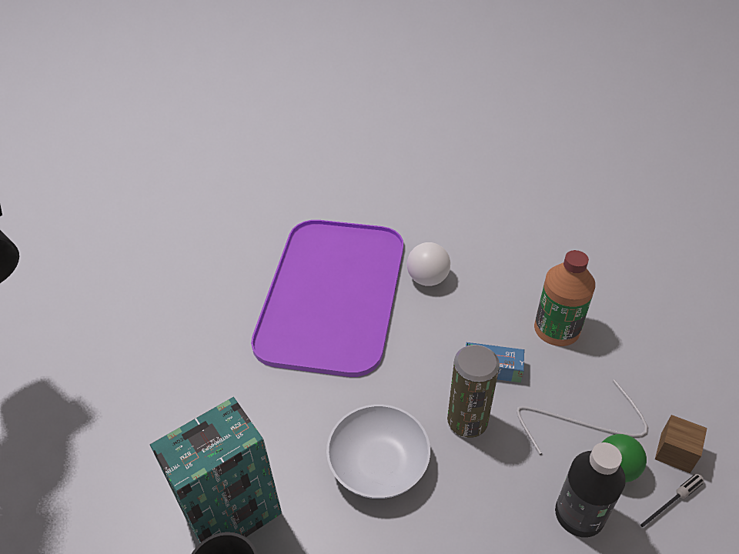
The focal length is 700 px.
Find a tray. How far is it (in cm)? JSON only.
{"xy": [330, 299], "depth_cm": 106.0}
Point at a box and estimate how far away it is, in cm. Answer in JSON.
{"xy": [219, 472], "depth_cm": 69.4}
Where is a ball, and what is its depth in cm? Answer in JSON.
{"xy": [428, 264], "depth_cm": 103.3}
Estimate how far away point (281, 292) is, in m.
1.07
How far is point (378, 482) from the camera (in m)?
0.85
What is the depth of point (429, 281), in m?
1.04
